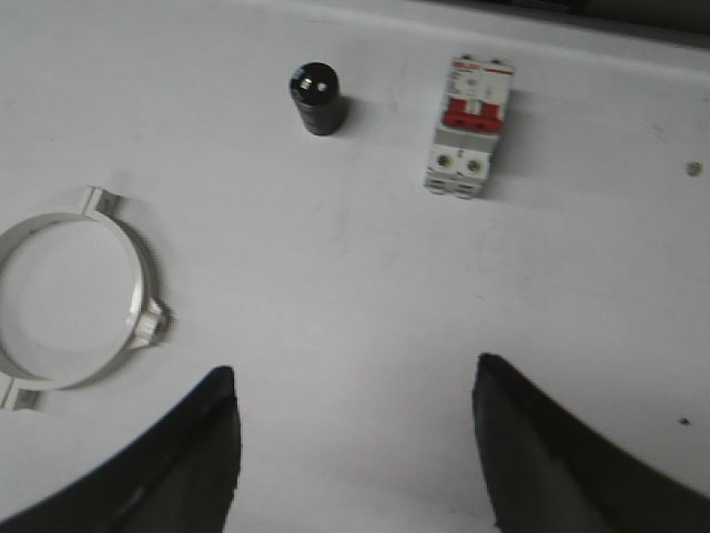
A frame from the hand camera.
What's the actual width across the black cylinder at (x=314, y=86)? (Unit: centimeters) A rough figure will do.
My estimate is 3 cm.
